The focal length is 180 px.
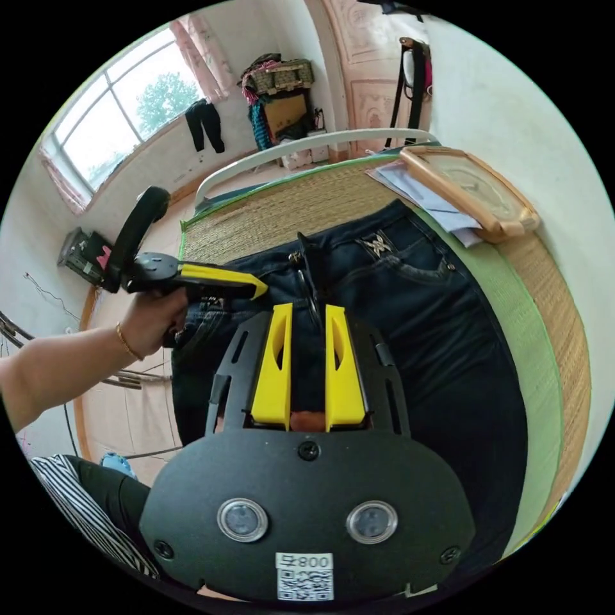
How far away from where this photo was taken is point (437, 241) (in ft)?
1.087

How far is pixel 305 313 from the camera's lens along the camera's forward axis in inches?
12.98

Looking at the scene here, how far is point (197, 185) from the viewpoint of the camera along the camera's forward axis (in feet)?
7.019

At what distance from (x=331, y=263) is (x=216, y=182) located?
55.5 cm

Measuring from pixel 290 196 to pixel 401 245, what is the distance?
1.223 ft

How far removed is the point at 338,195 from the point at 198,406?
64.3 cm

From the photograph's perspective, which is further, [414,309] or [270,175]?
[270,175]

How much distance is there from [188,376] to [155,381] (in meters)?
1.251

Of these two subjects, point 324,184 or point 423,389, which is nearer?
point 423,389

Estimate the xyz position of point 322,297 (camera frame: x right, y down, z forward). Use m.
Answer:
(0.022, -0.026, 0.317)

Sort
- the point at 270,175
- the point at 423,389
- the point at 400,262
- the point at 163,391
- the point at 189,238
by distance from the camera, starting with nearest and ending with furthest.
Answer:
1. the point at 423,389
2. the point at 400,262
3. the point at 189,238
4. the point at 163,391
5. the point at 270,175

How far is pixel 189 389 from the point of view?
0.290 meters

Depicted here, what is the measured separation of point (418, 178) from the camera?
1.435 feet

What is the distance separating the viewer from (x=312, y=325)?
32.0 centimetres

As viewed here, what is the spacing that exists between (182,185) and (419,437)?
374.3 centimetres

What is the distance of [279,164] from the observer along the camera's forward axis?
76.11 inches

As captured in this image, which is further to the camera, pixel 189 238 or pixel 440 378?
pixel 189 238

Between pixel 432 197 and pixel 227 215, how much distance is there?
64.2 cm

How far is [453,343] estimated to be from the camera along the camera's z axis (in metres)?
0.266

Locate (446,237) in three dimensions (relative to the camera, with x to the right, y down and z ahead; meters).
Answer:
(0.357, -0.195, 0.363)

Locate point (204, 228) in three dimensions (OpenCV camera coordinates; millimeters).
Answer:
(-351, -278, 498)

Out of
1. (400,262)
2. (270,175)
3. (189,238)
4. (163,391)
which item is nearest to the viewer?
(400,262)

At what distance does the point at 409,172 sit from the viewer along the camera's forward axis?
461mm
